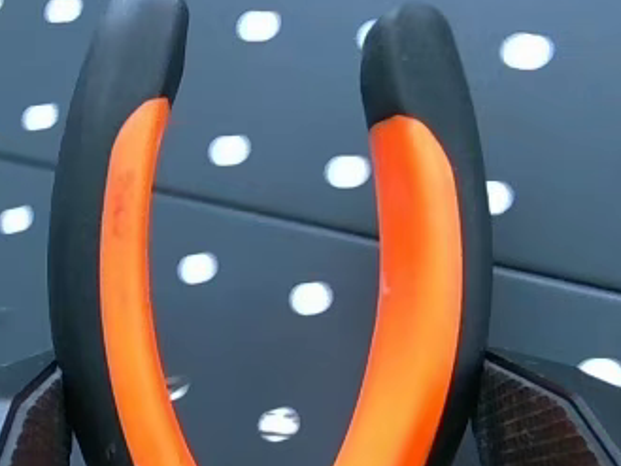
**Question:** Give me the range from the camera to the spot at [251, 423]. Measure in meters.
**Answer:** ~0.133 m.

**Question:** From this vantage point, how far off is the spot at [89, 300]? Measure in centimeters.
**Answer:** ~8.1 cm.

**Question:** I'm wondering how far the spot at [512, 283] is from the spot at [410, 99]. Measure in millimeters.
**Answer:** ~45 mm.

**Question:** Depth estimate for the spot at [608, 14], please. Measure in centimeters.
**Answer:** ~13.0 cm.

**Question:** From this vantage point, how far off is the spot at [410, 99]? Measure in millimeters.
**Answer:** ~94 mm.

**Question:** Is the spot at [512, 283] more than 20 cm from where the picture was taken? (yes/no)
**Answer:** No.

